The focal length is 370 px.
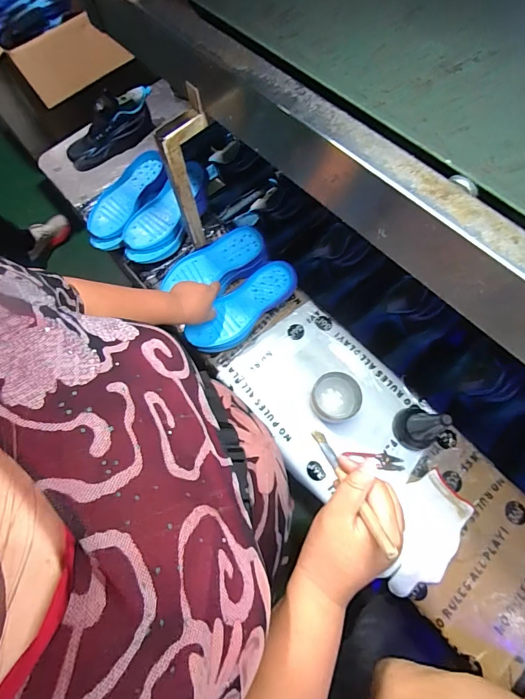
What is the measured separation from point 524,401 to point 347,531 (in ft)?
1.884

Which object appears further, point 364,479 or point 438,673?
point 438,673

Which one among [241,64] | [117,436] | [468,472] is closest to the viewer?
[117,436]

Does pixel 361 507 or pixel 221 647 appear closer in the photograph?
pixel 221 647

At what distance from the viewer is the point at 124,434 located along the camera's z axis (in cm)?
24.5

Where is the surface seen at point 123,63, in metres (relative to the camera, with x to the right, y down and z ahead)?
(-0.437, -0.899, 1.033)

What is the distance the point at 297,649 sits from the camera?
0.324 m

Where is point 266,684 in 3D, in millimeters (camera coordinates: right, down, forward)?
(0, 253, 317)

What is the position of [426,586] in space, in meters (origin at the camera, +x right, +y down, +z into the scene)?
(0.249, 0.361, 0.637)

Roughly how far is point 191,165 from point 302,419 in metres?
0.585

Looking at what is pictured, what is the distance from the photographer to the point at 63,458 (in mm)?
213

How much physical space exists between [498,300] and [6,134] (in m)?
2.485

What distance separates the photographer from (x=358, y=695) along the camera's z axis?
2.292 ft

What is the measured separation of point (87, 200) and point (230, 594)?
888 mm

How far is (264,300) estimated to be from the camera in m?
0.706

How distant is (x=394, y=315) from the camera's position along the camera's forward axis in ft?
2.550

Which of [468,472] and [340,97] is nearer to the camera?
[340,97]

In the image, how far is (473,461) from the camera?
682 millimetres

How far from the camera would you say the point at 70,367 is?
234mm

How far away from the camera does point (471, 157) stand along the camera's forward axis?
13.95 inches

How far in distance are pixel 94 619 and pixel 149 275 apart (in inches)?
27.00

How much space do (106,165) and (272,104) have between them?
68.3 centimetres

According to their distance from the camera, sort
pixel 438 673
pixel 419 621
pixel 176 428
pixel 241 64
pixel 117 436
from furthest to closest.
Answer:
pixel 419 621 > pixel 438 673 > pixel 241 64 > pixel 176 428 > pixel 117 436
